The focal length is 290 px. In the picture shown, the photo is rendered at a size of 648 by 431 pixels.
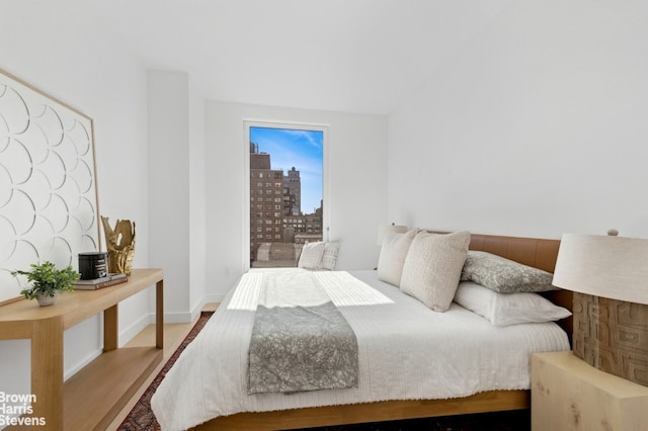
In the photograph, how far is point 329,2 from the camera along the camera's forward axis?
208 cm

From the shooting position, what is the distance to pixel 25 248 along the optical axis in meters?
1.54

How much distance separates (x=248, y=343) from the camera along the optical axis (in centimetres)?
129

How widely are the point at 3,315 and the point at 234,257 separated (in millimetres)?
2774

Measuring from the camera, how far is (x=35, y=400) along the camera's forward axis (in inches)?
44.6

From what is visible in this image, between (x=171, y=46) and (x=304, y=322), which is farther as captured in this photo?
(x=171, y=46)

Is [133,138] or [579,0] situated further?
[133,138]

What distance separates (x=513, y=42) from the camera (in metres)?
2.05

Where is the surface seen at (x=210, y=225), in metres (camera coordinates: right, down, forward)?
(-1.57, 0.13, 3.94)

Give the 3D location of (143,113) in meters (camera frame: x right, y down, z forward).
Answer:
(-1.90, -1.07, 3.01)

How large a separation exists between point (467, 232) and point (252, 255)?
3099 mm

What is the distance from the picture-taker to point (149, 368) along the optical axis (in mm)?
2084

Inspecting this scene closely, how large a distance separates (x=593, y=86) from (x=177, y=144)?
11.4 ft

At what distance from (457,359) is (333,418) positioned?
25.6 inches

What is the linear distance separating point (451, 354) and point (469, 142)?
1.87 meters

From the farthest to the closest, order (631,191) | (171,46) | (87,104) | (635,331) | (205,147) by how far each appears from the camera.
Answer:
(205,147)
(171,46)
(87,104)
(631,191)
(635,331)

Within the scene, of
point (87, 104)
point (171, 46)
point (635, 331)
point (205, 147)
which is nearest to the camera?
point (635, 331)

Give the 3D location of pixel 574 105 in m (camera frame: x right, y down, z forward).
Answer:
(1.44, -0.63, 1.64)

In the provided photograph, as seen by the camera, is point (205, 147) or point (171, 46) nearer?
point (171, 46)

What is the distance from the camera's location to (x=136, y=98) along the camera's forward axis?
288 cm

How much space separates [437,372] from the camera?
136 centimetres

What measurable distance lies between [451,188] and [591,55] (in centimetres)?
139

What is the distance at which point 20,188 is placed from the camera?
1.51m
